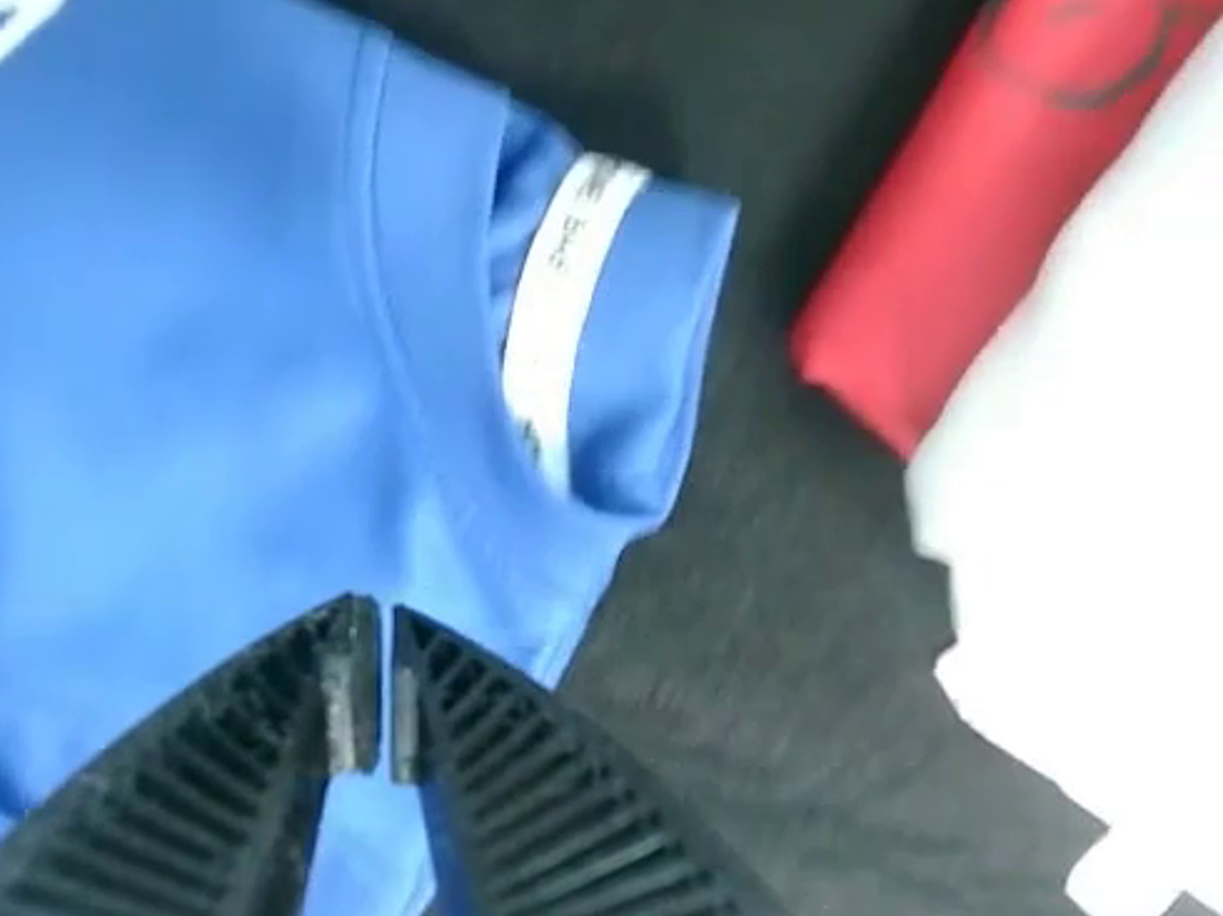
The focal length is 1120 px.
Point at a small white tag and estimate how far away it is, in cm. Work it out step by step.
Location: (600, 188)
Endpoints: (529, 440), (601, 157)
Apparent span = √((601 − 529)² + (440 − 157)²) = 292 px
Physical span ≈ 4.8 cm
Depth = focal length × physical span / apparent span = 1120 × 4.8 / 292 = 18.4 cm
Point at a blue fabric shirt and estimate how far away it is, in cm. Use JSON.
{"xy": [71, 268], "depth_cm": 18.8}
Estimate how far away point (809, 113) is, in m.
0.194
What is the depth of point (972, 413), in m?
0.170
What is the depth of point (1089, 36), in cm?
17.0
